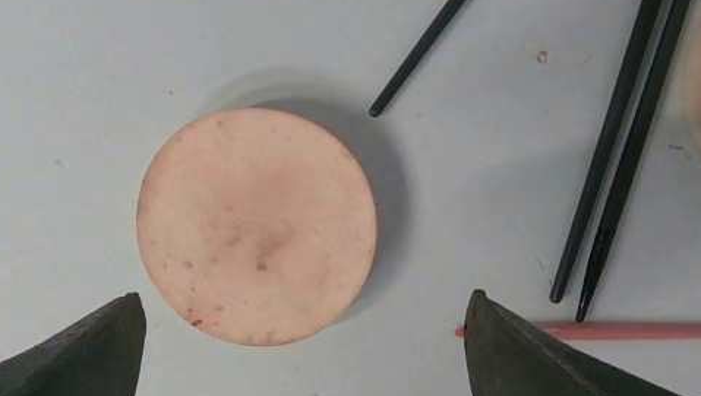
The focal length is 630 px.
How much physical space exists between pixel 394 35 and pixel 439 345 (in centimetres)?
11.6

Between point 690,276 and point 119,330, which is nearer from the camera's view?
point 119,330

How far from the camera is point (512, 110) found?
0.758ft

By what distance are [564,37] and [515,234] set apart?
7.1 centimetres

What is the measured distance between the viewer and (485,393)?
13.2 cm

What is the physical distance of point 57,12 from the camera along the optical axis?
0.770 ft

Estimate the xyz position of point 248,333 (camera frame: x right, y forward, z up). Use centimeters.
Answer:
(-3.8, 23.0, -5.1)

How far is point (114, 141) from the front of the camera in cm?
23.9

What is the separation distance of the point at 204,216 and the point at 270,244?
0.026 metres

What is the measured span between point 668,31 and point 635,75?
0.057 feet

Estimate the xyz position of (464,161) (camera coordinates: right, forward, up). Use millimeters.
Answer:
(41, 233, 13)

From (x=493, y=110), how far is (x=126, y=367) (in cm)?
15.6

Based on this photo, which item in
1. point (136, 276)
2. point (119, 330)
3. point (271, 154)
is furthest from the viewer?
point (136, 276)

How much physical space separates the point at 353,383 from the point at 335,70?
4.70 inches

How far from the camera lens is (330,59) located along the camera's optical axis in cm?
23.2

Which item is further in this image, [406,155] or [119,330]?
[406,155]

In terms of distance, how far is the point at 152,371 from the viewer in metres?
0.247

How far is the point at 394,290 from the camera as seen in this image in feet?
0.784

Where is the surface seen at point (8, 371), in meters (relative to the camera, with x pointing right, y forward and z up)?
(-0.053, 0.092, -0.027)

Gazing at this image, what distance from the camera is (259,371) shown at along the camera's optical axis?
245mm

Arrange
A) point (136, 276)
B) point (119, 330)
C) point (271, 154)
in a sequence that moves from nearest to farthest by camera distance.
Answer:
point (119, 330) < point (271, 154) < point (136, 276)

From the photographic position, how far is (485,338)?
0.132m
